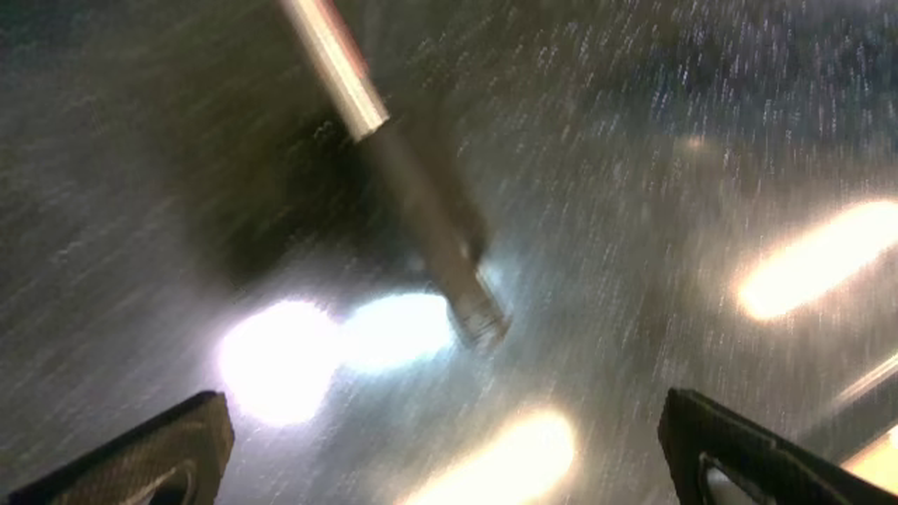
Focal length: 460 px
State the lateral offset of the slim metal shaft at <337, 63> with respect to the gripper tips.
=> 3.5 centimetres to the left
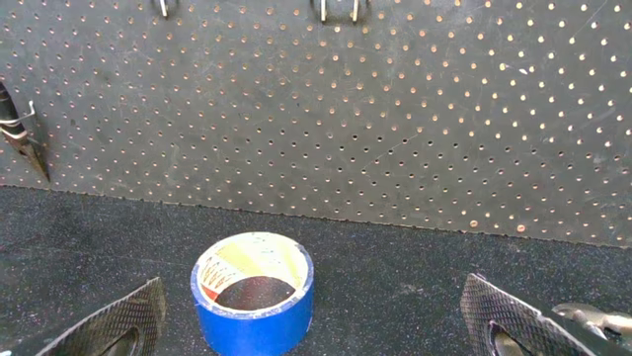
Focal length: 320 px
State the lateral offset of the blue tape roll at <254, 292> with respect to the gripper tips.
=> 5.5 centimetres to the left
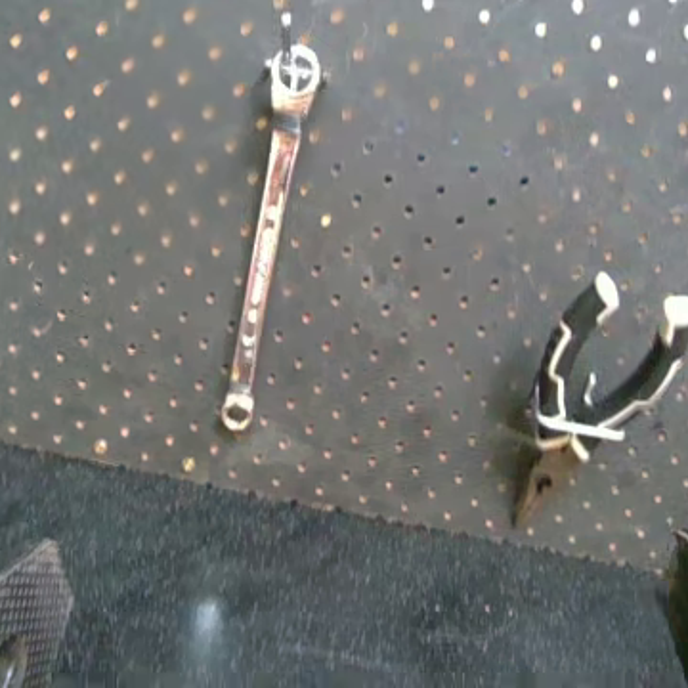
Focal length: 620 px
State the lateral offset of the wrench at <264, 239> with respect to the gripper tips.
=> 5.8 centimetres to the left
